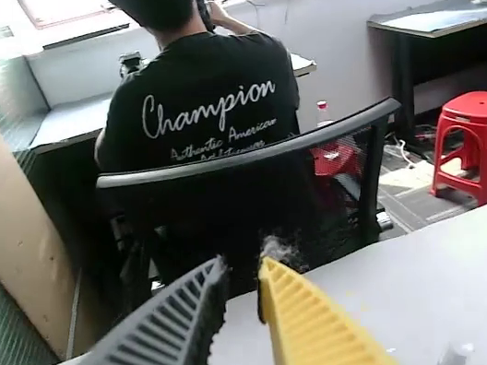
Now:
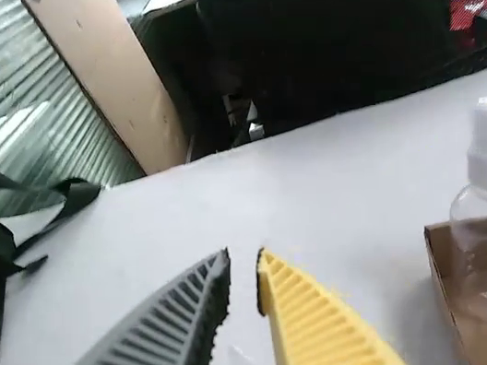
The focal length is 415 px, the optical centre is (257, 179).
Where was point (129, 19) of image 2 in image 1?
[16, 154]
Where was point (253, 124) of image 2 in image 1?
[154, 282]
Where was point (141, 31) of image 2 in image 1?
[27, 166]
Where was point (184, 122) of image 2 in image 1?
[70, 252]
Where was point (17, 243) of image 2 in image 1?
out of view
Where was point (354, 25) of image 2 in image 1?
[241, 213]
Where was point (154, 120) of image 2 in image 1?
[40, 258]
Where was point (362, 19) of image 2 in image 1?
[247, 209]
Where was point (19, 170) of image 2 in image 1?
out of view
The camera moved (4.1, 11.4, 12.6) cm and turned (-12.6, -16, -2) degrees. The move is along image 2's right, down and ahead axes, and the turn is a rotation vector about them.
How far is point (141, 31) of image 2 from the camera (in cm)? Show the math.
Same point in image 1: (27, 166)
Lens distortion: small
Corrected for the turn = (27, 166) rotated by (12.6, 16, 2) degrees = (159, 73)
Disparity in y = 73 − 31 = 42 px
Pixels from centre = 73 − 179 = -106 px
Depth = (focal length × move down − pixels from centre × move ahead) ÷ disparity = (415 × 11.4 − (-106) × 12.6) ÷ 42 = (4731 − (-1335.6)) ÷ 42 = 6066.6 ÷ 42 = 144.4 cm
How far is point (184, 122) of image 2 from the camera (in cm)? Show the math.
Same point in image 1: (70, 252)
Lens distortion: small
Corrected for the turn = (70, 252) rotated by (12.6, 16, 2) degrees = (198, 153)
Disparity in y = 153 − 122 = 31 px
Pixels from centre = 153 − 179 = -26 px
Depth = (focal length × move down − pixels from centre × move ahead) ÷ disparity = (415 × 11.4 − (-26) × 12.6) ÷ 31 = (4731 − (-327.6)) ÷ 31 = 5058.6 ÷ 31 = 163.2 cm
